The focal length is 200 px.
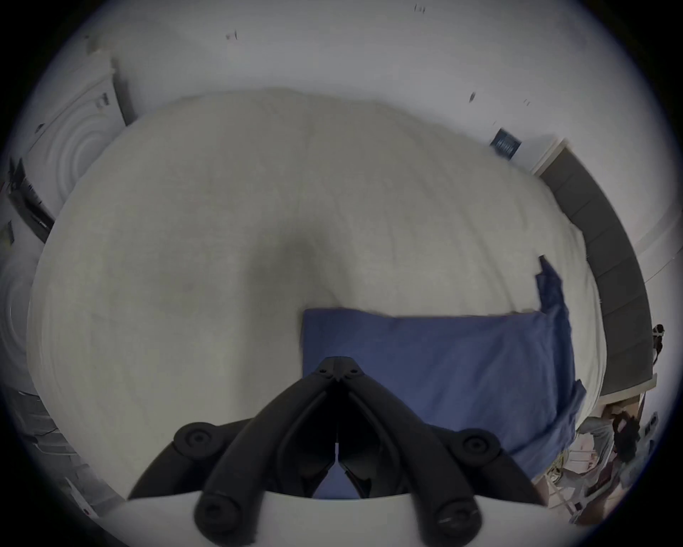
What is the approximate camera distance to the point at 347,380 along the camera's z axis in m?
0.09

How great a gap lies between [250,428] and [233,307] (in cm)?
16.6

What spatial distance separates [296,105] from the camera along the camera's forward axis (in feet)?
1.42

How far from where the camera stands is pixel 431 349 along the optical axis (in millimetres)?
204

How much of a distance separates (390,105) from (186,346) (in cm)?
87.9

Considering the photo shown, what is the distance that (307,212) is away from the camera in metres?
0.26

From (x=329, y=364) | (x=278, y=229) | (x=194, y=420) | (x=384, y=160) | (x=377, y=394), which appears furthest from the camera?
(x=384, y=160)

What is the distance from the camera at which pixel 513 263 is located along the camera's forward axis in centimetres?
30.2

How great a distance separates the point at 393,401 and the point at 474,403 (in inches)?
8.67

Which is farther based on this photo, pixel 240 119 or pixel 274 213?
pixel 240 119

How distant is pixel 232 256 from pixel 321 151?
0.25 meters

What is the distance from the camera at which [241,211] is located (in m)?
0.24

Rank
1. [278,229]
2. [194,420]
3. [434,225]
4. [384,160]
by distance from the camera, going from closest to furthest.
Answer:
[194,420]
[278,229]
[434,225]
[384,160]

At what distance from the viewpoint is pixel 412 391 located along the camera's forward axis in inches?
7.18

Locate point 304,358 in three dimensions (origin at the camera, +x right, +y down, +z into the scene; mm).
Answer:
(-36, 82, 183)

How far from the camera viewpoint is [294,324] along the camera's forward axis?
0.647 feet

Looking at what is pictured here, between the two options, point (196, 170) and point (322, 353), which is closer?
point (322, 353)

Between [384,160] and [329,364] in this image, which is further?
[384,160]

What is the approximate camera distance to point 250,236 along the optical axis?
9.04 inches

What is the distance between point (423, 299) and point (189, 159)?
474 mm

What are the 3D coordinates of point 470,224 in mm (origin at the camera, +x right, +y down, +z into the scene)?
(236, -93, 317)

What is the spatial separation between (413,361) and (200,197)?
0.36 metres

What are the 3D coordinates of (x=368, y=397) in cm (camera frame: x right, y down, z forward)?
(1.1, 5.0, 7.2)
